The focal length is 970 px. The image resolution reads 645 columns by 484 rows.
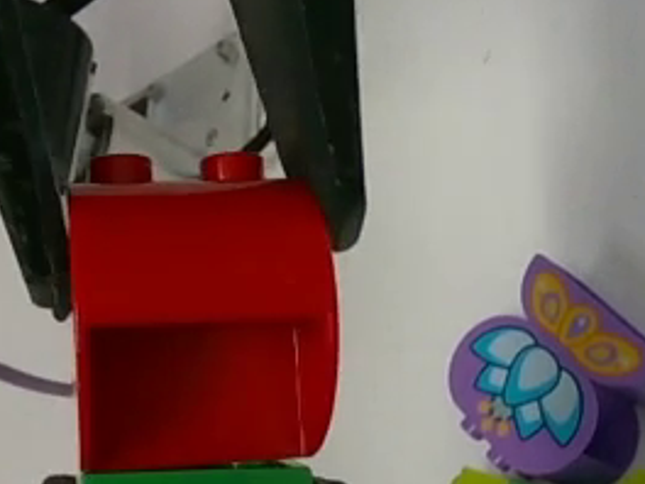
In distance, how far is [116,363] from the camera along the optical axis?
0.390 feet

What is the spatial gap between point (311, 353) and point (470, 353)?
0.230 metres

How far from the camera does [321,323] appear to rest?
4.61 inches

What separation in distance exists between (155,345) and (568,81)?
1.026 ft

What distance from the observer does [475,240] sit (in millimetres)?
400

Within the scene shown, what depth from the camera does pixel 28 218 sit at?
0.381 feet

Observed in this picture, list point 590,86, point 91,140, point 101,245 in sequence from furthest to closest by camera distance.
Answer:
point 91,140, point 590,86, point 101,245

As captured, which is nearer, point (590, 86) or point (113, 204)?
point (113, 204)

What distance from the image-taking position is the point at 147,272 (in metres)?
0.113

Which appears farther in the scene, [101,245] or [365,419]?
[365,419]

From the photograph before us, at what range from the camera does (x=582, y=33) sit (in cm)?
40.5

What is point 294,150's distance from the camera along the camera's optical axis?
130 mm

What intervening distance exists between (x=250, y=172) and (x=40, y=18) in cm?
32.4

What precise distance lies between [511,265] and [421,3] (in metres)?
0.154

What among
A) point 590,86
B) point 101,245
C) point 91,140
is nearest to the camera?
point 101,245

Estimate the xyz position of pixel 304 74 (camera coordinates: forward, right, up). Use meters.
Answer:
(0.120, -0.003, 0.020)

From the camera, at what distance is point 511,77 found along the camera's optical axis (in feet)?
1.382

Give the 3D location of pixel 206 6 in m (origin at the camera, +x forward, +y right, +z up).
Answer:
(0.591, -0.071, 0.139)

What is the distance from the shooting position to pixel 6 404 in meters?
0.592

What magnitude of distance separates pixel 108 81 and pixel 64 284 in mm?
544

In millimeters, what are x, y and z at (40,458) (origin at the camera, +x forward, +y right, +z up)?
(547, -167, -127)
